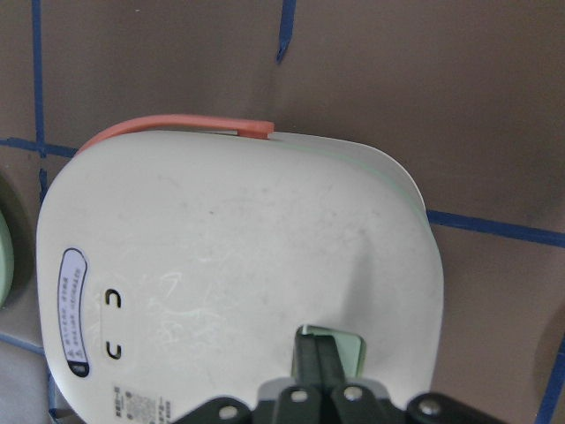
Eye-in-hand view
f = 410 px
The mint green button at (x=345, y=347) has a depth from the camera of 14.6cm.
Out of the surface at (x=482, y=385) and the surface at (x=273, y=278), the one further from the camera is the surface at (x=482, y=385).
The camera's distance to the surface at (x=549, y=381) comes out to 30.5cm.
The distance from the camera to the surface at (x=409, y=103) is 29.3cm.
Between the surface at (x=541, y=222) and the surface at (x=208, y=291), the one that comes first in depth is the surface at (x=208, y=291).
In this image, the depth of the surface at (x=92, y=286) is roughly 17.5cm.
